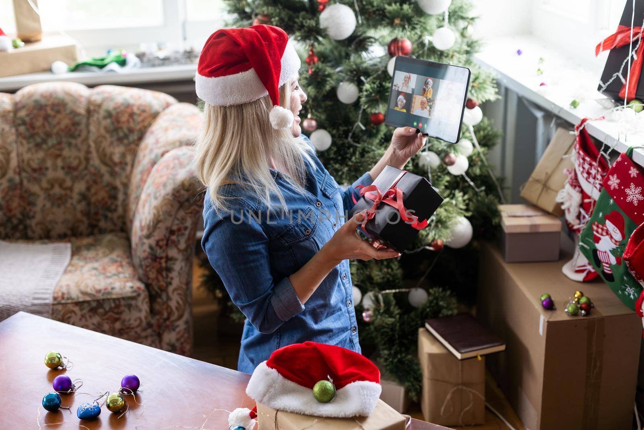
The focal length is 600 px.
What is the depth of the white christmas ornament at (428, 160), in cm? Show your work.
Endpoints: (418, 160), (440, 160)
Real span ≈ 6.8 cm
Apparent span = 440 - 418 = 22 px
Depth = focal length * real span / apparent span = 600 * 6.8 / 22 = 185.5 cm
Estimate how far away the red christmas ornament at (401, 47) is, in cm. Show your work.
Endpoints: (387, 47), (412, 47)
Real span ≈ 7.3 cm
Apparent span = 412 - 387 = 25 px
Depth = focal length * real span / apparent span = 600 * 7.3 / 25 = 175.2 cm
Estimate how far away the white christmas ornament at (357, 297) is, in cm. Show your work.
Endpoints: (355, 285), (355, 306)
Real span ≈ 6.6 cm
Apparent span = 306 - 285 = 21 px
Depth = focal length * real span / apparent span = 600 * 6.6 / 21 = 188.6 cm
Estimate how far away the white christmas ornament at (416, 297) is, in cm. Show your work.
Endpoints: (418, 287), (418, 308)
Real span ≈ 7.3 cm
Apparent span = 308 - 287 = 21 px
Depth = focal length * real span / apparent span = 600 * 7.3 / 21 = 208.6 cm
